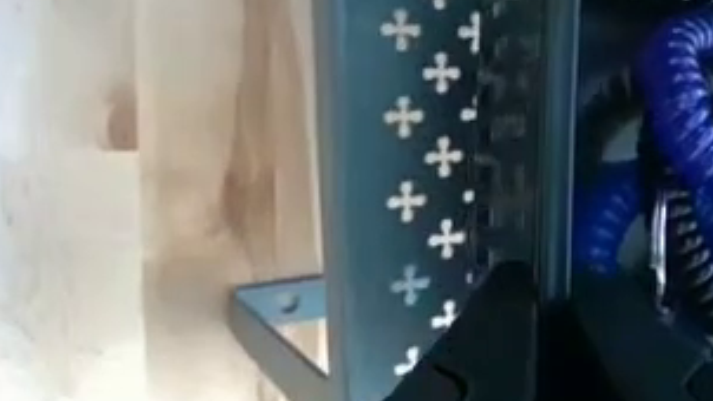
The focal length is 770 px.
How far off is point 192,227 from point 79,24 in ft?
0.238

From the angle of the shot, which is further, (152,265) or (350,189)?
(152,265)

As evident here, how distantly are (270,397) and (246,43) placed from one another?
12.4 centimetres

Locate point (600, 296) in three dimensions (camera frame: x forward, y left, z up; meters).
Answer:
(0.089, -0.029, -0.011)

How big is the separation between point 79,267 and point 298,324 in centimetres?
7.4

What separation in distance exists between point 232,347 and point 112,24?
0.113 meters

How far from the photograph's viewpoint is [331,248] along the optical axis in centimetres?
14.8

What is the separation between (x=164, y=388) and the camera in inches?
10.65

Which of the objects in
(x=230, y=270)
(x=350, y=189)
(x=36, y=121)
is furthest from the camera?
(x=230, y=270)

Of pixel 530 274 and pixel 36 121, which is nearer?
pixel 530 274

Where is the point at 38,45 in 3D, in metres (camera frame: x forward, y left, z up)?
(0.249, 0.094, 0.047)

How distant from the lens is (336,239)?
146mm

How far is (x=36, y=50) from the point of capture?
24.9 cm

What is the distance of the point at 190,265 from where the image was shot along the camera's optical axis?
10.63 inches

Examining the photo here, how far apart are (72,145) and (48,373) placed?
0.071m

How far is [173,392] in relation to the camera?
272 mm

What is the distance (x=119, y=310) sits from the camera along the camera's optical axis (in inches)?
10.39

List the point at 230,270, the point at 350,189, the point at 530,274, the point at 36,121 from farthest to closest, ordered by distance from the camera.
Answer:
1. the point at 230,270
2. the point at 36,121
3. the point at 350,189
4. the point at 530,274

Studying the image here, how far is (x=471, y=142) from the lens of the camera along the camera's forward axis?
0.493 ft

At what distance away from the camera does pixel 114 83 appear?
0.844ft

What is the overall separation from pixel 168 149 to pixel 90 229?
3.4cm

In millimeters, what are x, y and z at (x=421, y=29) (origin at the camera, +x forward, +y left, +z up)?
(145, -13, 32)

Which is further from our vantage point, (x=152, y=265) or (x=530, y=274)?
(x=152, y=265)
